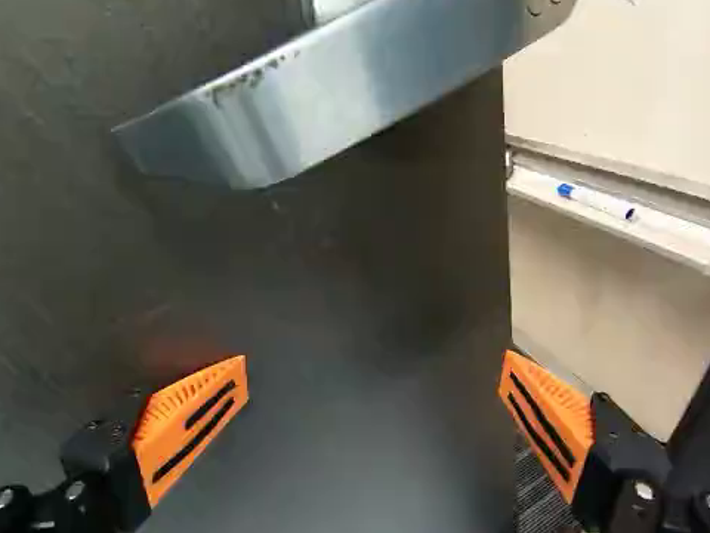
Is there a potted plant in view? No, there is no potted plant in view.
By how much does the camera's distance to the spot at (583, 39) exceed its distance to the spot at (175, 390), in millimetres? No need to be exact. It's 346 mm deeper.
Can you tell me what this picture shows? Two orange gripper fingers are open in front of a dark grey panel with a shiny metal piece across the top, and a marker lies on a pale ledge to the right.
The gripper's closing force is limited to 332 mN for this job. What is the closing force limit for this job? The closing force limit is 332 mN.
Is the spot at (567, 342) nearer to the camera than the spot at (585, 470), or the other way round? The spot at (585, 470) is closest.
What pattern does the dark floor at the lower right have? Striped
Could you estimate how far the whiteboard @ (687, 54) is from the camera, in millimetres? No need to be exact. About 403 mm.
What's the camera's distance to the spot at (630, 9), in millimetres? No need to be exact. It's about 430 mm away.
